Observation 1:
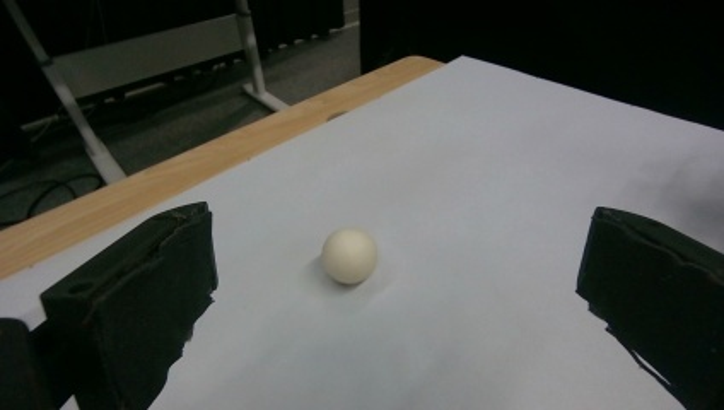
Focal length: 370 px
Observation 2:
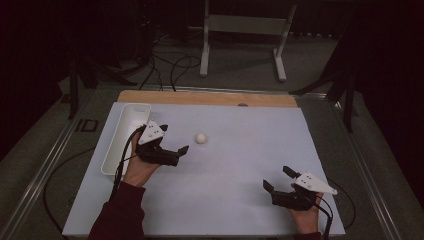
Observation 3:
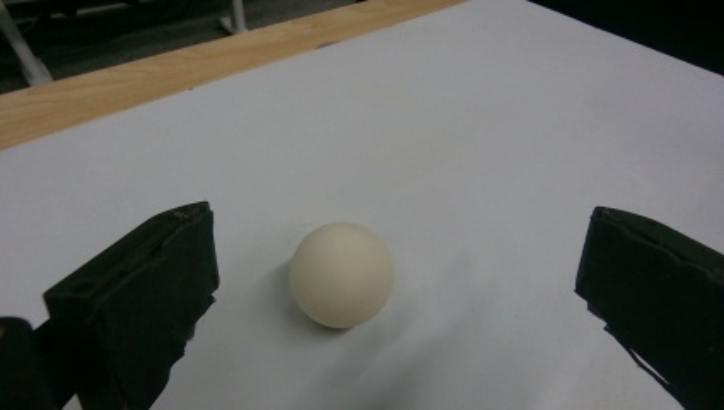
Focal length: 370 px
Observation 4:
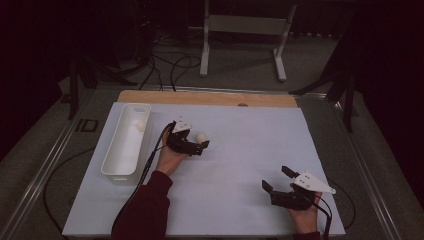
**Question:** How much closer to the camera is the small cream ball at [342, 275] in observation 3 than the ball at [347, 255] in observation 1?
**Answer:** 12.3 cm.

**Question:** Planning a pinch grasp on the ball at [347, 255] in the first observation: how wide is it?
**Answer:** 4.1 cm.

